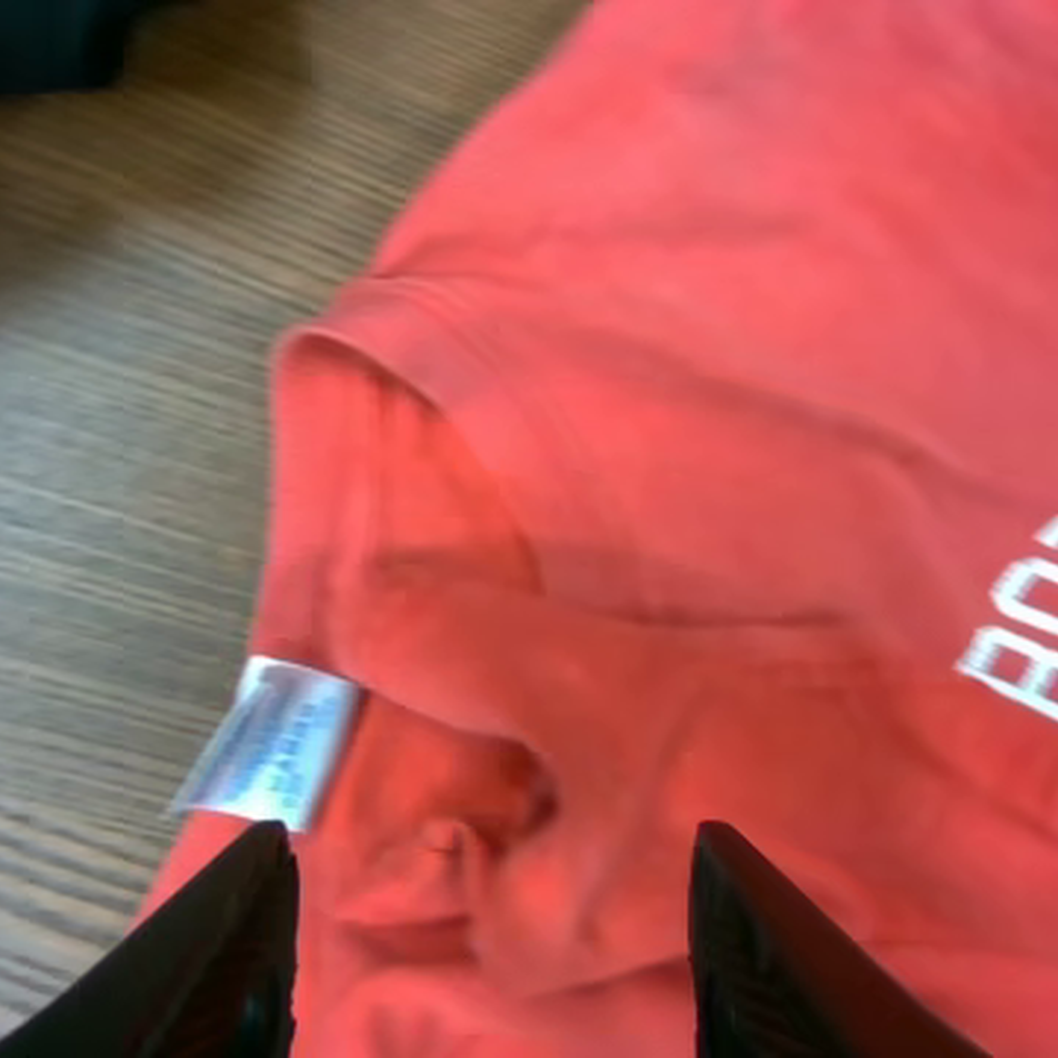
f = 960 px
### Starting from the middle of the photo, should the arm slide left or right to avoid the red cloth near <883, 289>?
left

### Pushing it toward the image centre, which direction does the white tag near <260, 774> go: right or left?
right

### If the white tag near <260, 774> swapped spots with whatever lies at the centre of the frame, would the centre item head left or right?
left

